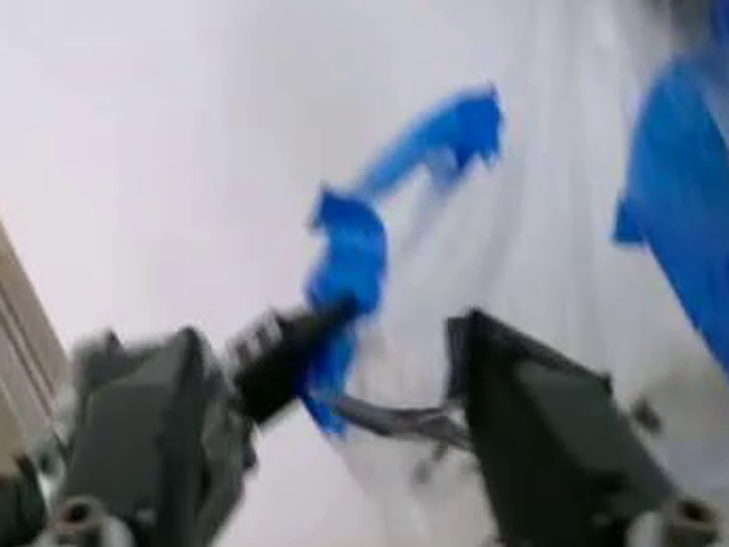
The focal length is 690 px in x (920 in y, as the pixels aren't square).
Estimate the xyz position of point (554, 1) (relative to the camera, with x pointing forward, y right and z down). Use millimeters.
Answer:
(470, 116, -127)

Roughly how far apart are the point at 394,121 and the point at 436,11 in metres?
0.069

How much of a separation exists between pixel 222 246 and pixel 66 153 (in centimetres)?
26.2

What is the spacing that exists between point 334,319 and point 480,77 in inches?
9.44

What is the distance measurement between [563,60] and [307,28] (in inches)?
8.20

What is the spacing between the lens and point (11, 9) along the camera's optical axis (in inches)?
31.41

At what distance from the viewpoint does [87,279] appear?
0.850m

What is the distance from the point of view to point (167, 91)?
68.3 centimetres

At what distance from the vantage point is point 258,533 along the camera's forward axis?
0.779 meters

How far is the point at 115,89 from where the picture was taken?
0.726 m

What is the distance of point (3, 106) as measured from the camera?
2.831 feet

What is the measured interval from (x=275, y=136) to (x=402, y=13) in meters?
0.150

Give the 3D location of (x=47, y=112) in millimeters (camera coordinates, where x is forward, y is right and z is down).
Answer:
(809, -388, -149)

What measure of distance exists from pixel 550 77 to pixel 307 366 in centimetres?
25.0

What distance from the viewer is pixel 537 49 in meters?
0.482

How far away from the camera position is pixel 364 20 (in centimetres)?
54.9

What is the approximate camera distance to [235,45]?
2.041 feet

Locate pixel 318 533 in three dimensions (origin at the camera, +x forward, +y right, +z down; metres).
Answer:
(0.721, -0.050, 0.209)
